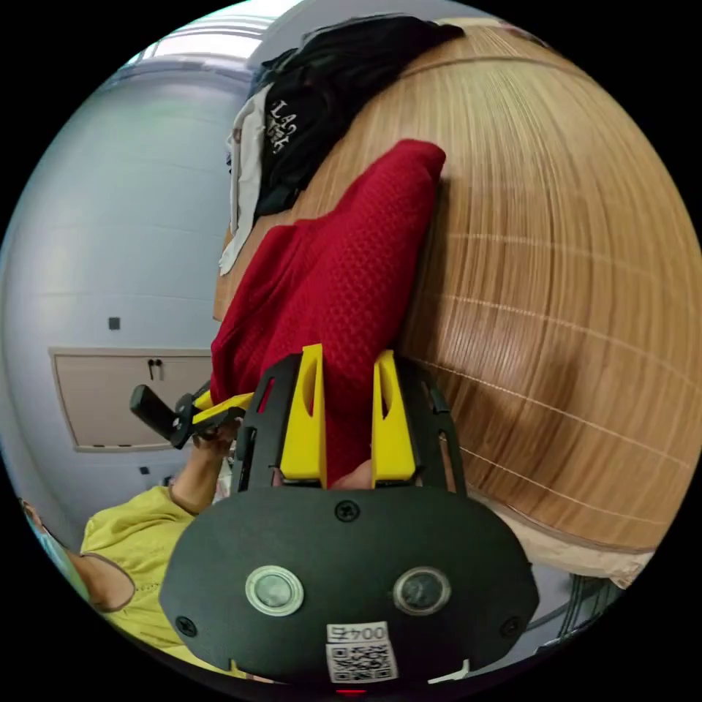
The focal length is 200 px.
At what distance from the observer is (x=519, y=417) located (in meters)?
0.14

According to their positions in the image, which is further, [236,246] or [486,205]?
[236,246]

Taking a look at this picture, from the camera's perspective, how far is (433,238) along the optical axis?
0.20 m

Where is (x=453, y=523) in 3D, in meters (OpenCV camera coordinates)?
(0.029, 0.046, 0.041)

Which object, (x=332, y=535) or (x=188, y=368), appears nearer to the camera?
(x=332, y=535)

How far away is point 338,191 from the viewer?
0.32 meters

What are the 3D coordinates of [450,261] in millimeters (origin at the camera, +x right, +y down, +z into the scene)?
(107, -99, 188)

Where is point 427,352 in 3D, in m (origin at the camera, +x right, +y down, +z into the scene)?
(0.084, -0.003, 0.208)

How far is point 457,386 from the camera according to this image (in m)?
0.18

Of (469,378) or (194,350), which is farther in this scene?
(194,350)

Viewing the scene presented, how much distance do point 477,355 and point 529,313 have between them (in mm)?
64

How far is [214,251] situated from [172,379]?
1.24m

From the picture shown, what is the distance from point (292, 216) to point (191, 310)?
5.320 feet

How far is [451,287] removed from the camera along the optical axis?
0.19 metres

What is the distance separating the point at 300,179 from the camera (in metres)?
0.39

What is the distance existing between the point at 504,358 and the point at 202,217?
213.9 cm

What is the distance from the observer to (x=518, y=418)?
13.9 cm

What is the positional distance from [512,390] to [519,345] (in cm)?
4.0

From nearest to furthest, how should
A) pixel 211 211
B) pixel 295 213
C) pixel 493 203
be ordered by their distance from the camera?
pixel 493 203 < pixel 295 213 < pixel 211 211

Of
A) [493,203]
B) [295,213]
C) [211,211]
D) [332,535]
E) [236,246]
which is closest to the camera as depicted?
[332,535]

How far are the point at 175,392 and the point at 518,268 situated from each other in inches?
92.97

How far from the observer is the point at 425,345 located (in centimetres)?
21.0

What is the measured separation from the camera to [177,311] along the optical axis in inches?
54.85
